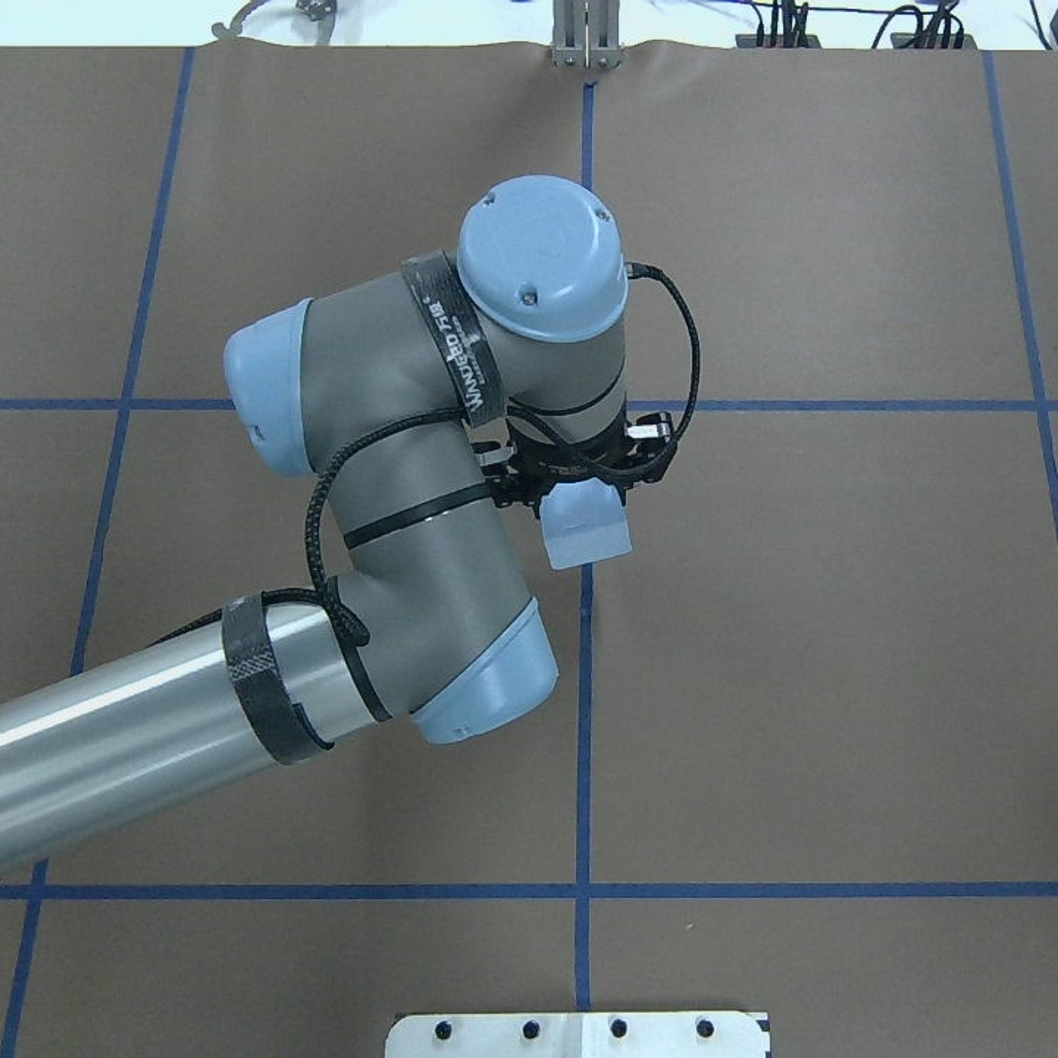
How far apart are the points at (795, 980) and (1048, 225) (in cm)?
71.4
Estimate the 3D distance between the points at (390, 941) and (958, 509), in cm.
56.5
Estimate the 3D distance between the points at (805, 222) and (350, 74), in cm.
47.7
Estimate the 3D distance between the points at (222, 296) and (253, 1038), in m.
0.616
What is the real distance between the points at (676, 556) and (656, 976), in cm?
32.0
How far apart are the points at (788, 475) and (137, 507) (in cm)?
55.0
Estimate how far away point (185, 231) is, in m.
0.954
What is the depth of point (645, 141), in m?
1.003
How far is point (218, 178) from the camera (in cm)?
97.6
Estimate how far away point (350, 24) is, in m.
1.192
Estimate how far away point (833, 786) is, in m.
0.788
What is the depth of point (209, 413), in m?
0.893
